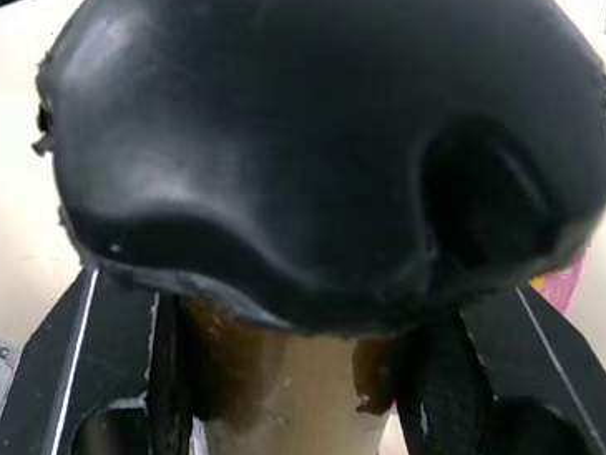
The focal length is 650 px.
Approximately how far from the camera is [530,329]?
7.0 cm

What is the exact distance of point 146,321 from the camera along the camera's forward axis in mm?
64

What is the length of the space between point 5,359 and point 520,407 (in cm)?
27.3

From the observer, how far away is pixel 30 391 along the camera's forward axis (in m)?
0.06

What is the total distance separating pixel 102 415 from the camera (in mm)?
57

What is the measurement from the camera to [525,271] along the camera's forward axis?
0.189 ft

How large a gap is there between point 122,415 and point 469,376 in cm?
3.3

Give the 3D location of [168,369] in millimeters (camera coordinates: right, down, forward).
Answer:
(-14, 15, 67)

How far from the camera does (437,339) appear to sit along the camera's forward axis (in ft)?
0.24

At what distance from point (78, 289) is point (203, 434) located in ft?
0.10

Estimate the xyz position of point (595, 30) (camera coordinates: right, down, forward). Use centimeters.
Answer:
(23.8, -16.2, 54.8)

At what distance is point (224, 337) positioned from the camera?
67 millimetres

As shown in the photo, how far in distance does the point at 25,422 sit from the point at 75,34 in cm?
3.6

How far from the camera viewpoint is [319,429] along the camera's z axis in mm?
76

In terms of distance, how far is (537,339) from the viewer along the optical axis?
0.229ft

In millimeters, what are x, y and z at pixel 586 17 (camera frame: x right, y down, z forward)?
(234, -175, 554)
